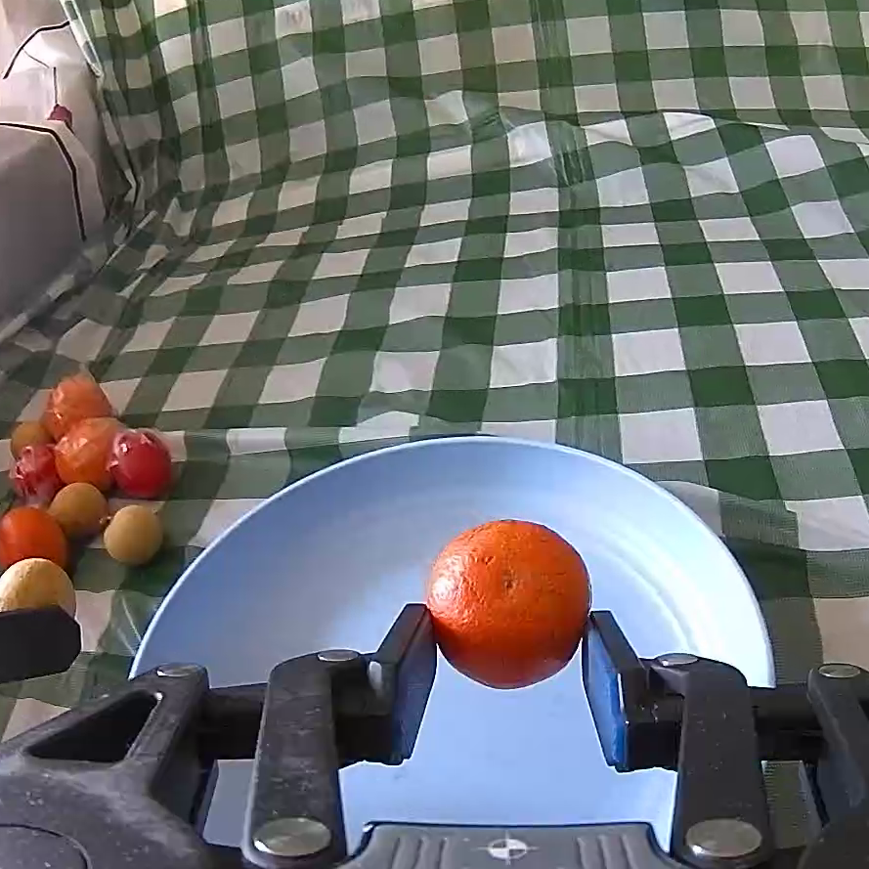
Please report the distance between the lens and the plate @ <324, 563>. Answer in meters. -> 0.27
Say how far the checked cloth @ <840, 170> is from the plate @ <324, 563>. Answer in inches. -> 16
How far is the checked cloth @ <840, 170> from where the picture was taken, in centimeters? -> 42
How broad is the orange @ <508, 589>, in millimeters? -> 29
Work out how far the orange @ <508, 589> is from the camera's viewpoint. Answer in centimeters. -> 13
